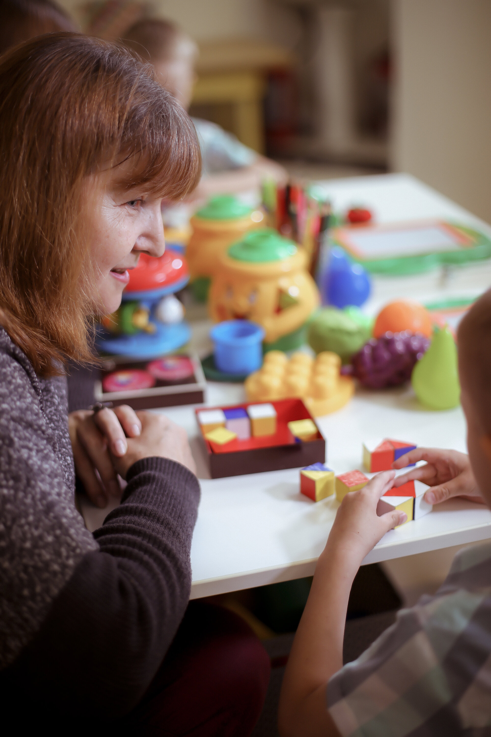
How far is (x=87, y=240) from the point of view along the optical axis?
0.61 meters

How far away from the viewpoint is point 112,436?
0.73 m

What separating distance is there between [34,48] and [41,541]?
1.44 ft

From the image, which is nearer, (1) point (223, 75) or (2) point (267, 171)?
(2) point (267, 171)

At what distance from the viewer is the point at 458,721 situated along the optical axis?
0.47 metres

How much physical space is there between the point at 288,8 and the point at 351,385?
4.00 m

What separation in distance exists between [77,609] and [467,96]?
2973 millimetres

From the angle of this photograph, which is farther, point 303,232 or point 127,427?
point 303,232

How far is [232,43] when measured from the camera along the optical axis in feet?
12.8

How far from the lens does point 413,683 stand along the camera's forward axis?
476mm

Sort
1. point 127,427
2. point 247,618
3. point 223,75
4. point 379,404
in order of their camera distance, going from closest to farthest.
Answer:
1. point 127,427
2. point 379,404
3. point 247,618
4. point 223,75

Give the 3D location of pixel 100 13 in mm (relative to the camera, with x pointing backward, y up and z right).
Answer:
(-3312, 1861, -762)

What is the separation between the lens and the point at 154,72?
0.68m

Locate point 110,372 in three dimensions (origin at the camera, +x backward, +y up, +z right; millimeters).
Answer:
(-981, -6, -210)

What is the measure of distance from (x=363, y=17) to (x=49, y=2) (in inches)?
118

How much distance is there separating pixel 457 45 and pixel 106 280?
9.03 feet

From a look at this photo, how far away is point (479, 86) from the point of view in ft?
9.14

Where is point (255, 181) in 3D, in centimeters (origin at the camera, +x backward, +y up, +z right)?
(-226, 67, 4)

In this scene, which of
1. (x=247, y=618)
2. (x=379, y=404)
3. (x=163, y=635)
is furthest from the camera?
(x=247, y=618)

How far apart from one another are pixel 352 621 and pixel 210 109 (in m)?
3.88

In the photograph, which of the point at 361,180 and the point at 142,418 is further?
the point at 361,180

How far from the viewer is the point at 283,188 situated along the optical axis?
51.0 inches

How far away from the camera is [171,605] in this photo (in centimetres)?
55
